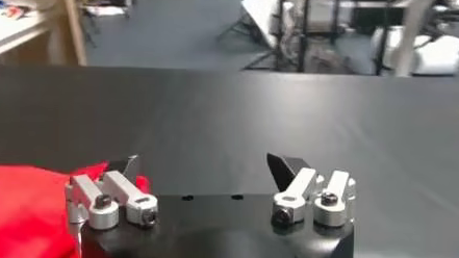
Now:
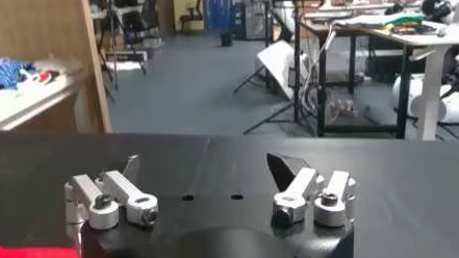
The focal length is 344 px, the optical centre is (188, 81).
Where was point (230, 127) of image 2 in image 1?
[211, 74]
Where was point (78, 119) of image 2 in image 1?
[53, 58]
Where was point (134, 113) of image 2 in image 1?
[116, 59]
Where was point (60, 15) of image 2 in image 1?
out of view
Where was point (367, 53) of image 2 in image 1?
[352, 4]
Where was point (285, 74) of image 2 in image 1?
[269, 22]
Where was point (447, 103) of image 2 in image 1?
[422, 54]
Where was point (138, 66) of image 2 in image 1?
[121, 11]
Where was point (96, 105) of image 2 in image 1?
[70, 44]
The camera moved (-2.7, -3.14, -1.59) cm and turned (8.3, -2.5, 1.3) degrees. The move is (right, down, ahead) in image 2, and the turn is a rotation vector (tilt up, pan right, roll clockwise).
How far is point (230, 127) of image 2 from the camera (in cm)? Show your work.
Same point in image 1: (211, 74)
Lens distortion: small
With the camera's turn undone = (211, 74) rotated by (-8.3, 2.5, -1.3) degrees = (227, 123)
Shift in y = 123 - 127 = -4 px, too small to triangulate
Depth by eye ≈ 265.3 cm
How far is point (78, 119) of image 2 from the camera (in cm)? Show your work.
Same point in image 1: (53, 58)
Lens distortion: small
With the camera's turn undone = (53, 58) rotated by (-8.3, 2.5, -1.3) degrees = (70, 111)
Shift in x = 70 - 78 = -8 px, too small to triangulate
Depth by eye ≈ 129.6 cm
